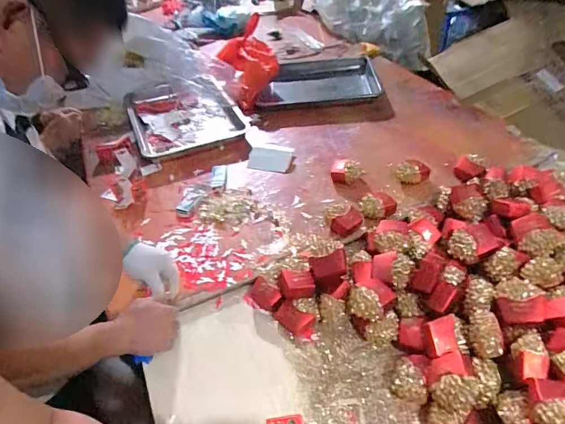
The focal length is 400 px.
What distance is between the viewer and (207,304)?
0.83m

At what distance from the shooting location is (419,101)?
4.607ft

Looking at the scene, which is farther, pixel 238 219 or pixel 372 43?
pixel 372 43

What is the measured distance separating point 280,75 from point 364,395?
1.30 m

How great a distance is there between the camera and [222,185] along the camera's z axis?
113.4 centimetres

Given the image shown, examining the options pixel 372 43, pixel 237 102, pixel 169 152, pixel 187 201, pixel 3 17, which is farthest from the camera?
pixel 372 43

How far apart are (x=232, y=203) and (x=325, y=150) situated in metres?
0.35

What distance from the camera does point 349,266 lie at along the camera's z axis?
0.82 metres

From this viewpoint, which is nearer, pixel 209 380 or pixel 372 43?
pixel 209 380

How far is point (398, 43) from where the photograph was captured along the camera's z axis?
1.93 metres

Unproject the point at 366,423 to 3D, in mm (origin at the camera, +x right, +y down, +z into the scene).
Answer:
(136, 341, 649)

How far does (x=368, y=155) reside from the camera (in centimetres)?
122.1

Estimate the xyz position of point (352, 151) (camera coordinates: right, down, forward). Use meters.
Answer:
(0.216, -0.187, 1.234)

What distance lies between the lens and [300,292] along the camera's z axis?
79.3cm

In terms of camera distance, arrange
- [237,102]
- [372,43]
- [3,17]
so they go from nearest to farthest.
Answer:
[3,17] < [237,102] < [372,43]

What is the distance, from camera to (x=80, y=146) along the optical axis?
1.35m

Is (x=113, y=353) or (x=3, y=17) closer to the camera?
(x=3, y=17)

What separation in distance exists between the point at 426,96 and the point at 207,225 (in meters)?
0.93

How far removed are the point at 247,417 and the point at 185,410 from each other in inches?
4.19

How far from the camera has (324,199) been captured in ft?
3.44

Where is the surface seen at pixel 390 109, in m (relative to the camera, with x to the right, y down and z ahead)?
(0.369, -0.351, 1.379)

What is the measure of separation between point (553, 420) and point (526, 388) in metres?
0.06

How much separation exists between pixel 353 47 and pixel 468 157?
1220mm
